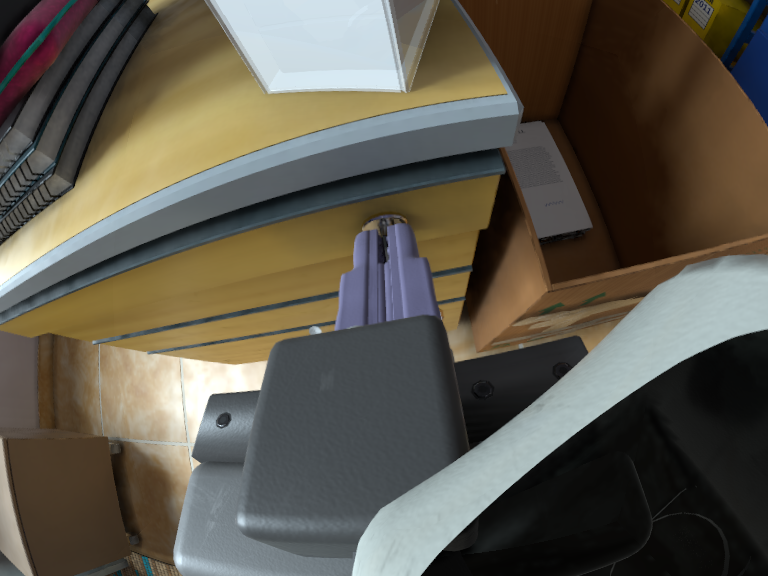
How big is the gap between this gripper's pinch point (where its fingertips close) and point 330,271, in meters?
0.098

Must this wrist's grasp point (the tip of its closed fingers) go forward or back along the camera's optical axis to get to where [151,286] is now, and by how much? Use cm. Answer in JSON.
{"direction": "forward", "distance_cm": 2.9}

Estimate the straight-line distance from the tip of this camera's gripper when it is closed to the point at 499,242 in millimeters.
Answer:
184

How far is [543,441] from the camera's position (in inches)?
0.67

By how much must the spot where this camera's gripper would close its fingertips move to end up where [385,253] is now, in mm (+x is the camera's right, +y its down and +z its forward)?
(-2, 2, -12)

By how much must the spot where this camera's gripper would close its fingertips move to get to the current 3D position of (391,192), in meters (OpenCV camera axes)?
(0.001, -0.021, -0.025)

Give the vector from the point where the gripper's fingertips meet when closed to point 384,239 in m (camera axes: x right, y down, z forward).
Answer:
(-0.002, -0.005, -0.010)

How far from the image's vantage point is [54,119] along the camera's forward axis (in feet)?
0.377

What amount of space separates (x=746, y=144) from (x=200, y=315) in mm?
675

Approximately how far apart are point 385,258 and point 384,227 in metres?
0.021

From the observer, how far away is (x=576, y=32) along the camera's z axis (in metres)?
0.506

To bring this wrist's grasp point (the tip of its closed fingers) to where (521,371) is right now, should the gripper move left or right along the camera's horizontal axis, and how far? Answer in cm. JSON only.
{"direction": "right", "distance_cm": 2.6}

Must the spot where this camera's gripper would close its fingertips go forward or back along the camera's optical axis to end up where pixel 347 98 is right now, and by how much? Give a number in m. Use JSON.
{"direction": "back", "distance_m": 0.049}

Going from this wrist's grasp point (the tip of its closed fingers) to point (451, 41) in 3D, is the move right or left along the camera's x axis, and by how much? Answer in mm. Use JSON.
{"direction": "right", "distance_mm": 24}

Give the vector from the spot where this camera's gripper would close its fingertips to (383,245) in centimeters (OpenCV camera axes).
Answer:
(-0.3, -0.2, -1.1)

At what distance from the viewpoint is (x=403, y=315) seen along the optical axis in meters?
0.102

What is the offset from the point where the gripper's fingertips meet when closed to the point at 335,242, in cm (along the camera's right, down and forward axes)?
(-2.7, -0.7, 1.8)

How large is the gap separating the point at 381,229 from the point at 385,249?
1.7 cm

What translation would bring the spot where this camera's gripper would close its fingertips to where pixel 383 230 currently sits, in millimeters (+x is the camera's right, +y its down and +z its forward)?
(-3, -10, 1)

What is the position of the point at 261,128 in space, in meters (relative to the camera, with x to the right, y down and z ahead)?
(-0.045, -0.059, 0.112)
